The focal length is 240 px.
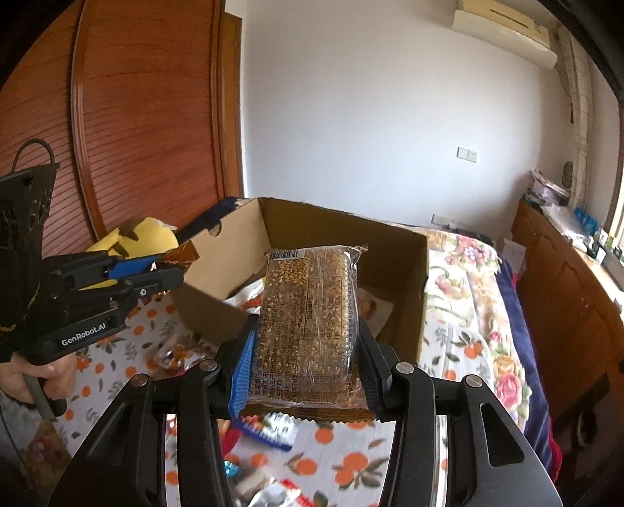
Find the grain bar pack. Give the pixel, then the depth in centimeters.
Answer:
(312,312), 10.5 centimeters

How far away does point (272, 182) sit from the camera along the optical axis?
7.162ft

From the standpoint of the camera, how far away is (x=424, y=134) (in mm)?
1480

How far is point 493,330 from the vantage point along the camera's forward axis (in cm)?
59.7

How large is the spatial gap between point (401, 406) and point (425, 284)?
215 mm

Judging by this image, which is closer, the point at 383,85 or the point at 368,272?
the point at 368,272

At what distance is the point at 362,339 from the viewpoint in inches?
3.71

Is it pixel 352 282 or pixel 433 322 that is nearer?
pixel 352 282

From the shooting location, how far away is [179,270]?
0.565 feet

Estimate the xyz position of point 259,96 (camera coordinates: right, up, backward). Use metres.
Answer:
(-0.413, 1.428, -1.746)

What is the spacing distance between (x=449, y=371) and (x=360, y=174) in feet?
5.958

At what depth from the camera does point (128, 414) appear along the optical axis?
0.049 meters

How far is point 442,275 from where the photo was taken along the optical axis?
2.855 ft

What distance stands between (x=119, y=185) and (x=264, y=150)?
1.617 metres

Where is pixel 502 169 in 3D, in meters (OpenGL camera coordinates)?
(1.551, 0.706, -1.321)

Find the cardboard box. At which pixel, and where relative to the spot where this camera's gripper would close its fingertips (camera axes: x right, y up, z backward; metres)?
(390, 250), offset (0.133, 0.050, -0.234)

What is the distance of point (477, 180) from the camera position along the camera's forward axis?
1472 mm

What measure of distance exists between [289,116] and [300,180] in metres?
0.599

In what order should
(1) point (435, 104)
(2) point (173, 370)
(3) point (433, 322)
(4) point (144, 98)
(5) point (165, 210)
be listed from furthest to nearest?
(1) point (435, 104) > (5) point (165, 210) > (4) point (144, 98) > (3) point (433, 322) > (2) point (173, 370)
